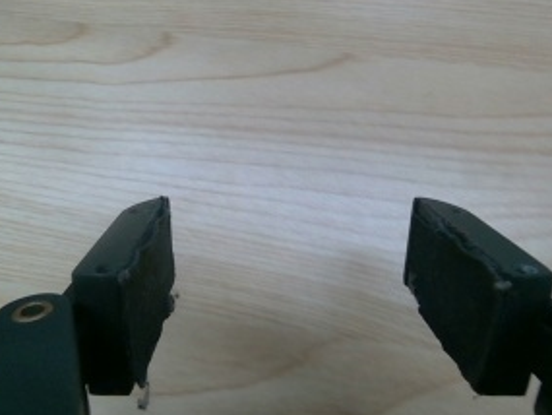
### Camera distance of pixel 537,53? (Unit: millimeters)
147

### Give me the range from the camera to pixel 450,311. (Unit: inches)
3.2

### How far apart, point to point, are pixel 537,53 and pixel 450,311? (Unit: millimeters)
113

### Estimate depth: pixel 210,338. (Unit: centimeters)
12.9

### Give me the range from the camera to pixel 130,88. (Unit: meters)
0.145

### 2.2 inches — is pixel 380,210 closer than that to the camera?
no

